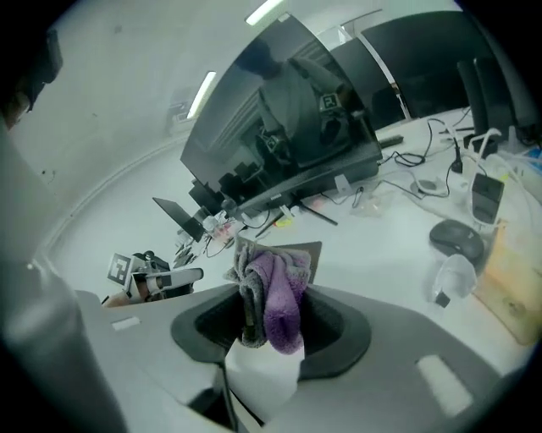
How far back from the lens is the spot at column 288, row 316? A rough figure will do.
7 centimetres
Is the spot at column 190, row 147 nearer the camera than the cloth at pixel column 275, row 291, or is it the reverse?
the cloth at pixel column 275, row 291
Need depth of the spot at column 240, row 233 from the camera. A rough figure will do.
69 centimetres
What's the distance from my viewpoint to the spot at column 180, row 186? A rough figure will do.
269 centimetres
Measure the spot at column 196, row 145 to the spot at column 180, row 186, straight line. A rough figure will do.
305 centimetres
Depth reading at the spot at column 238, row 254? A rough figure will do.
10 centimetres
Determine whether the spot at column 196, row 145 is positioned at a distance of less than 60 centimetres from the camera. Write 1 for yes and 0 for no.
1
